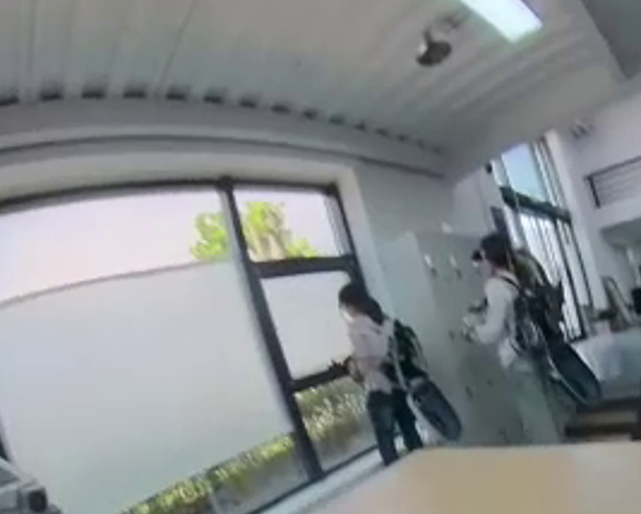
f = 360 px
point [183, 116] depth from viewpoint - 2.43 metres
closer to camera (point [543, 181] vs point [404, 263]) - point [404, 263]
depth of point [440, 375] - 2.47 metres
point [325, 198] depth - 3.34 metres
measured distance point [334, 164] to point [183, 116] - 1.14 metres
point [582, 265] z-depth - 3.89 metres
